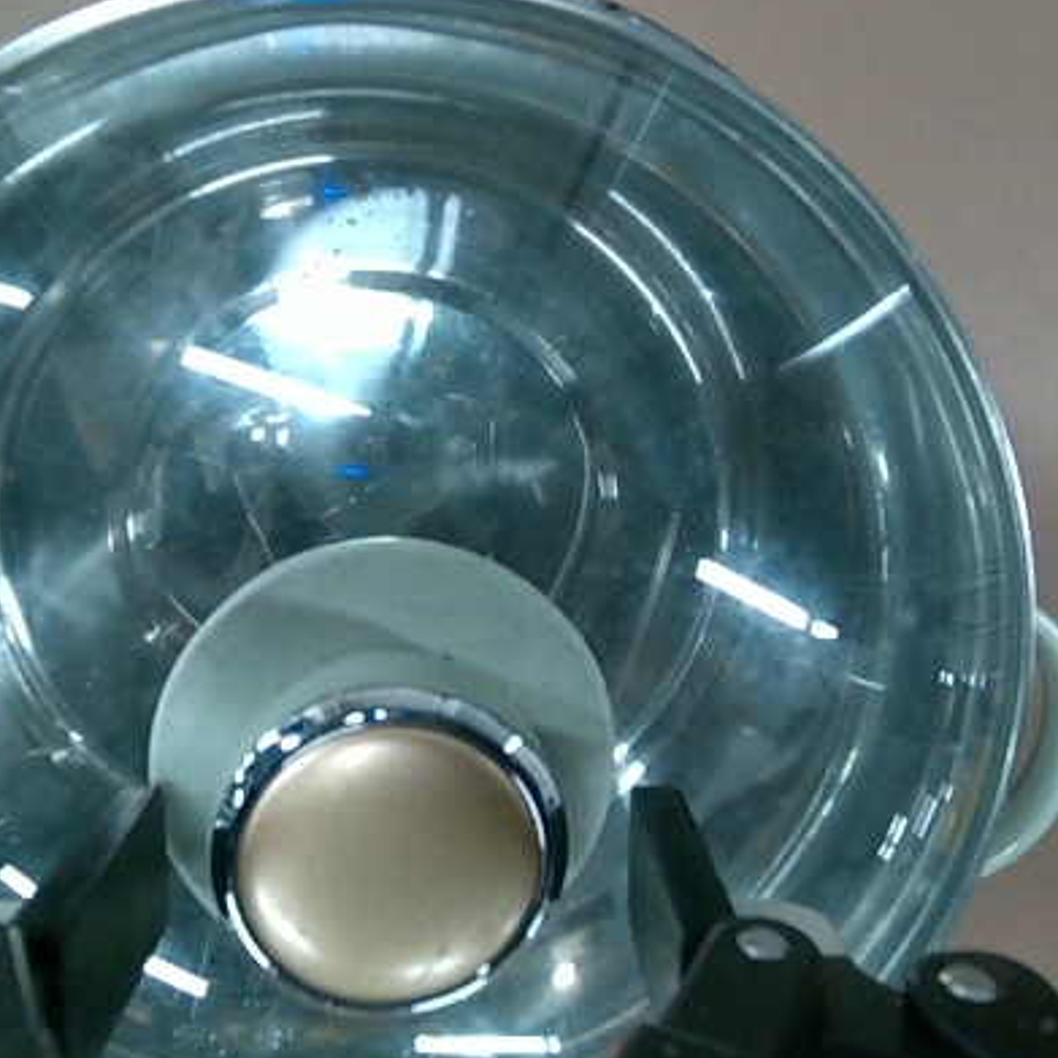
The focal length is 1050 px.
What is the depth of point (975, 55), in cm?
31.3
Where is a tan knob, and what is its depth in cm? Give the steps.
Position in the image: (385, 856)
Endpoints: (279, 972), (497, 753)
Span in pixels = sqrt((497 - 279)^2 + (972 - 753)^2) = 309 px
Physical span: about 3.9 cm
Depth = focal length * physical span / span in pixels = 1050 * 3.9 / 309 = 13.3 cm
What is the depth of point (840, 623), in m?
0.204
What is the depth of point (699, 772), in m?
0.217
